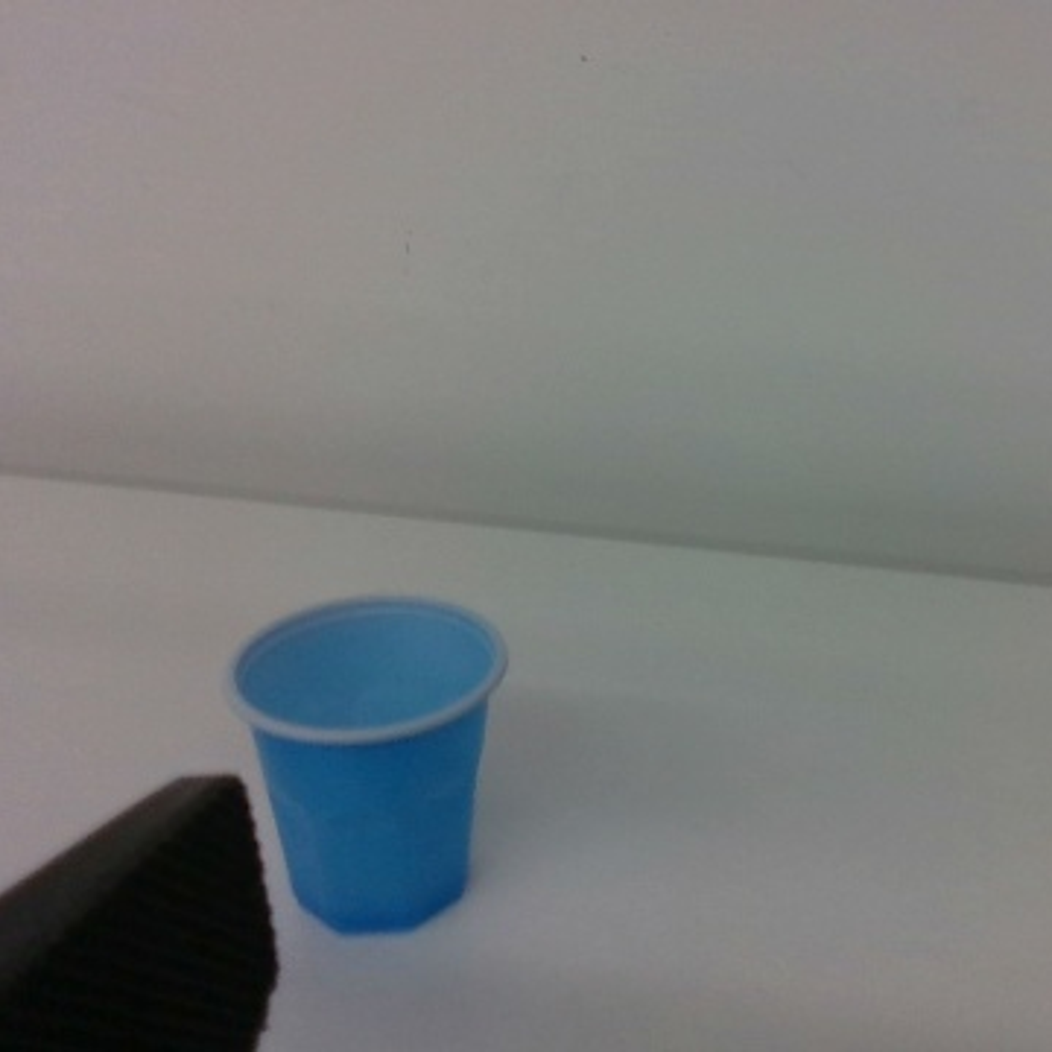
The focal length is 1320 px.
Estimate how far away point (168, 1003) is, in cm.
10.0
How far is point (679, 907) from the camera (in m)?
0.383
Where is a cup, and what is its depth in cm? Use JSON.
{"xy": [369, 673], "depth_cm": 38.8}
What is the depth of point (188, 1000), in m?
0.103
